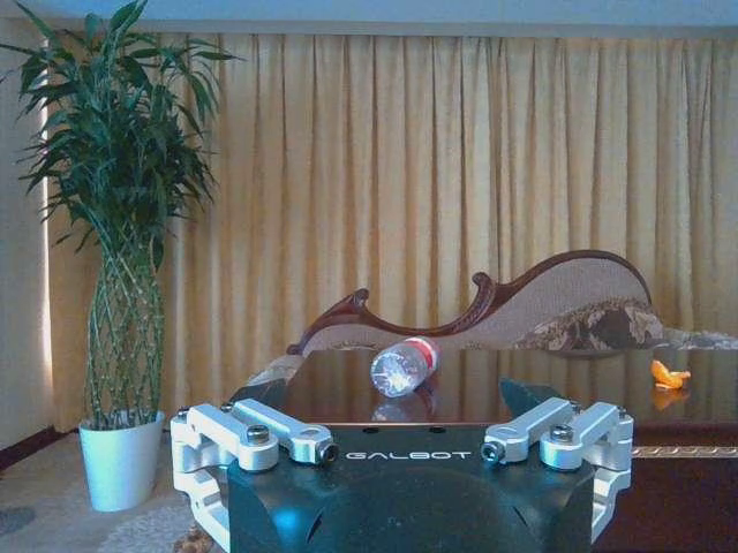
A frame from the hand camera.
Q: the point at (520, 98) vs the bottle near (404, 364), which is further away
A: the point at (520, 98)
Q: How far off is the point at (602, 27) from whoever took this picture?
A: ~2.53 meters
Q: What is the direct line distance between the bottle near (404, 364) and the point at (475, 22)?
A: ~2.49 meters
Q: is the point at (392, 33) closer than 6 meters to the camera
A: yes
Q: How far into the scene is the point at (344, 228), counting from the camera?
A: ~2.61 meters
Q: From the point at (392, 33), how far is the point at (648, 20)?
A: ~1.39 meters
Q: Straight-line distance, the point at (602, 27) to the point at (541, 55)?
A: ~0.34 meters
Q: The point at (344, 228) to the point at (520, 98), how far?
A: ~1.29 meters
